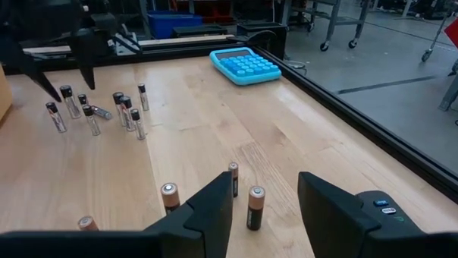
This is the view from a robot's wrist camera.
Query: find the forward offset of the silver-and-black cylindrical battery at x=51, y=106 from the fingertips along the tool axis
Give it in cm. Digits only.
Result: 21.9
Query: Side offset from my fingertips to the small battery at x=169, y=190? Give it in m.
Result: 0.073 left
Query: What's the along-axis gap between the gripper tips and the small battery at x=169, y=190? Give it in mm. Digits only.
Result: 81
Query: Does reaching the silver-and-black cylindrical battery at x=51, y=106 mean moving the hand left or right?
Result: left
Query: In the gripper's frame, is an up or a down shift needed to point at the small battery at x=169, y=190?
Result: down
